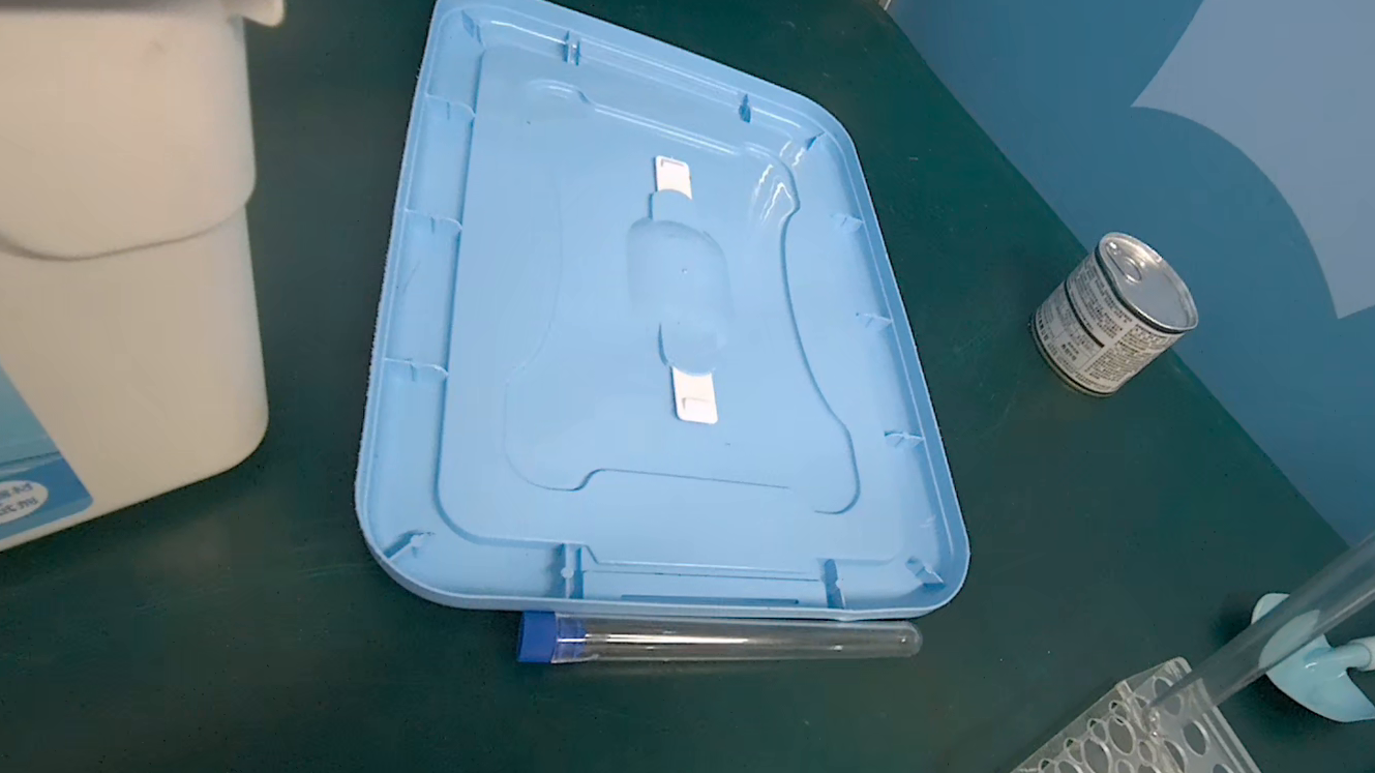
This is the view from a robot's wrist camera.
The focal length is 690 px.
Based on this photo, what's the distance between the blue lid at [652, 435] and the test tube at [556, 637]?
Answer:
distance from the blue lid at [652, 435] to the test tube at [556, 637] is roughly 91 millimeters
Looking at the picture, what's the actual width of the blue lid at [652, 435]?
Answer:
From the image, the width of the blue lid at [652, 435] is estimated at 250 millimeters.
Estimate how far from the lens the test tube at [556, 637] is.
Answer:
From where the picture was taken, the test tube at [556, 637] is about 229 millimeters away.
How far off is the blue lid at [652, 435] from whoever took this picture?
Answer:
The blue lid at [652, 435] appears at a camera distance of 288 millimeters.
